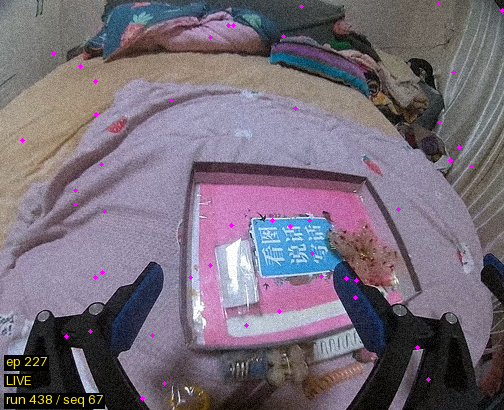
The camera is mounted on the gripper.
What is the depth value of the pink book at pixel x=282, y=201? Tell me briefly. Roughly 12.4 inches.
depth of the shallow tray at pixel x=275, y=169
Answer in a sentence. The camera is 12.2 inches from the shallow tray at pixel x=275, y=169.
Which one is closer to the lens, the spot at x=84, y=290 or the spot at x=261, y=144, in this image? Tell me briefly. The spot at x=84, y=290.
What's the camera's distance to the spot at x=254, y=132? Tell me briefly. Roughly 16.1 inches.
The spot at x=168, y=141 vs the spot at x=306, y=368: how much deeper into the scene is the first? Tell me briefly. Just about 7.0 inches.
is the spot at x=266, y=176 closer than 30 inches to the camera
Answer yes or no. Yes.
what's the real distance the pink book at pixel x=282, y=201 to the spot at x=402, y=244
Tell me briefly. Around 8.0 inches.
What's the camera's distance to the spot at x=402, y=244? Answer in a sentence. The spot at x=402, y=244 sits about 10.4 inches away.
